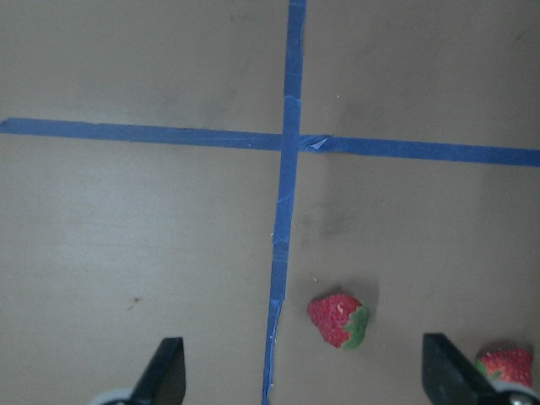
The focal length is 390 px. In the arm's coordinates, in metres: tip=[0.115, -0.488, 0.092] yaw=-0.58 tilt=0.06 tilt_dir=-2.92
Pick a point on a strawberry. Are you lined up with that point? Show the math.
Strawberry: pixel (340, 316)
Spot straight below the gripper: (297, 272)
Offset right in the image ~ 0.025 m
Offset up in the image ~ -0.021 m
Image right, in the arm's axes = (cos(yaw), sin(yaw)) = (cos(-0.58), sin(-0.58)) = (0.836, -0.548)
Image up, in the arm's axes = (-sin(yaw), cos(yaw)) = (0.548, 0.836)
Move = offset right * image right + offset up * image up = 0.025 * (0.836, -0.548) + (-0.021) * (0.548, 0.836) = (0.009, -0.031) m
New position = tip + move = (0.115, -0.488) + (0.009, -0.031) = (0.124, -0.519) m
Distance to move = sqrt(0.009**2 + (-0.031)**2) = 0.032 m
Lined up (within 0.02 m)? 0.032 >= 0.02, so no
